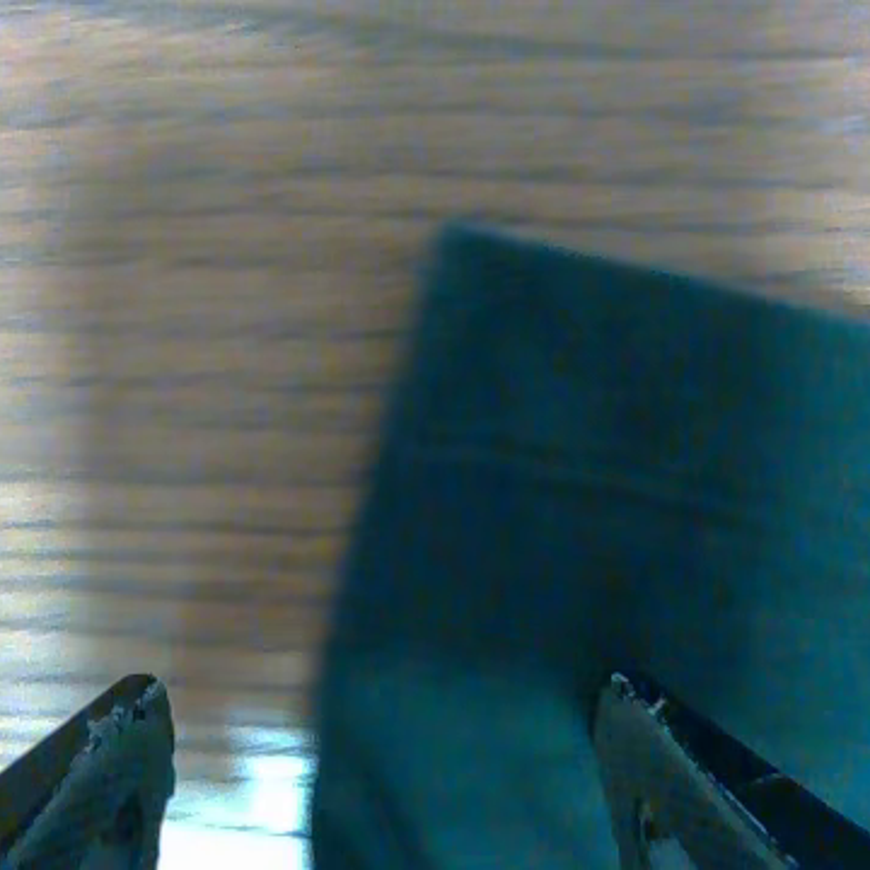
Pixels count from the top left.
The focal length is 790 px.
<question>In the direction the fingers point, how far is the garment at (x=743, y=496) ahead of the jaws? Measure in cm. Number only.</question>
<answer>1.1</answer>
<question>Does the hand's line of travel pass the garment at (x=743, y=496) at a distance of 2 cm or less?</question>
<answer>Nope</answer>
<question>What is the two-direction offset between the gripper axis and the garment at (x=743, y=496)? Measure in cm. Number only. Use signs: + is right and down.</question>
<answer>[4.4, -2.4]</answer>
